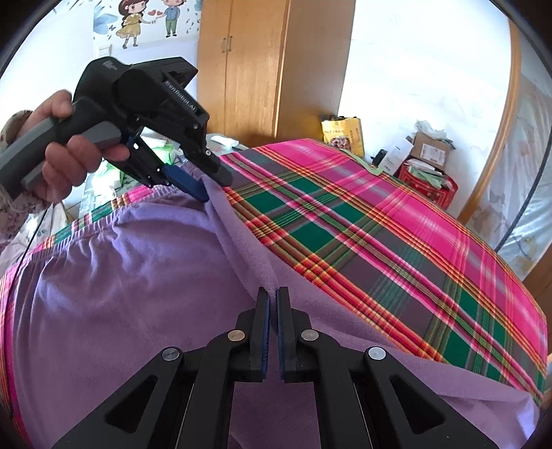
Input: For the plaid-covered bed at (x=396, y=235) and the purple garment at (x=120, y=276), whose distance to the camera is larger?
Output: the plaid-covered bed
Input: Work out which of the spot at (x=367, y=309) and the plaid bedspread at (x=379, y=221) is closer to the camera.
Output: the spot at (x=367, y=309)
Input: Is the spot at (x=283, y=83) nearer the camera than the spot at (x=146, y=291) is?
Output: no
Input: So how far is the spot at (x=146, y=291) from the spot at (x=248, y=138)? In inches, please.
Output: 42.0 inches
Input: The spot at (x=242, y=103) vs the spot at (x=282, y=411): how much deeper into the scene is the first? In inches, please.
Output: 35.1 inches
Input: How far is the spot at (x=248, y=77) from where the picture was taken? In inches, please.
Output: 34.3 inches
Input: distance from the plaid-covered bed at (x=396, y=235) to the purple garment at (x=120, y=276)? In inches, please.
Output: 12.2 inches
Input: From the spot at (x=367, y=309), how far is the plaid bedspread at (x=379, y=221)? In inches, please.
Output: 5.4 inches
